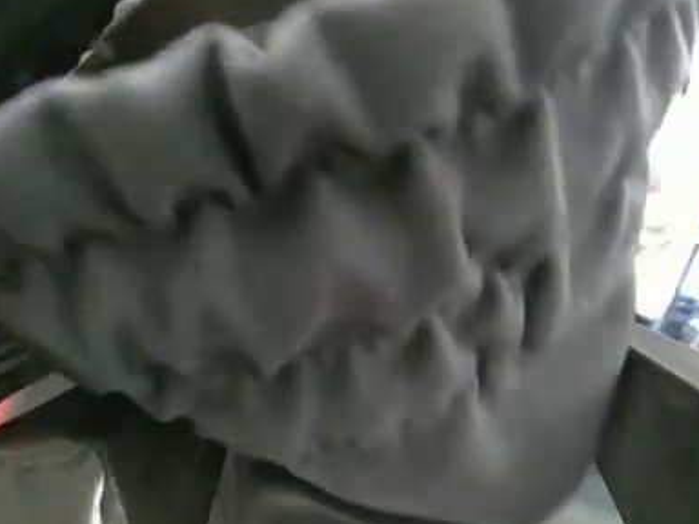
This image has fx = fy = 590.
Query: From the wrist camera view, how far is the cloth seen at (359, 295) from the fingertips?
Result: Approximately 5.3 cm.
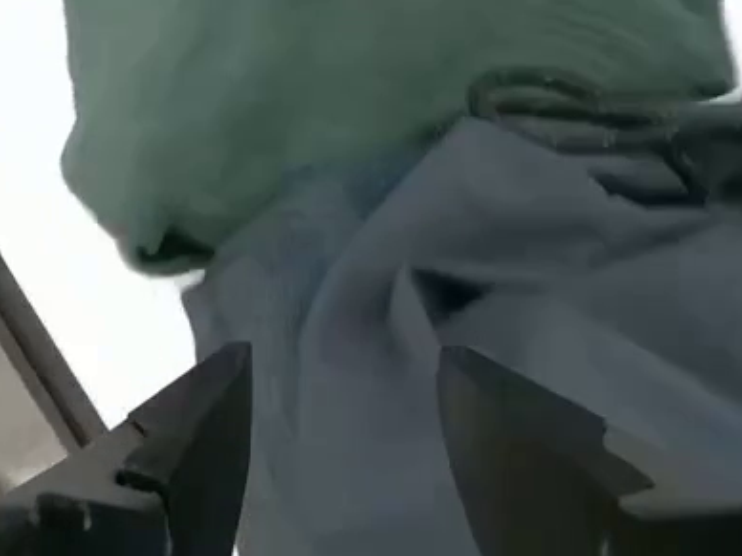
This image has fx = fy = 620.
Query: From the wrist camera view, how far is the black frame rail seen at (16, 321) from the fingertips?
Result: Approximately 21.5 cm.
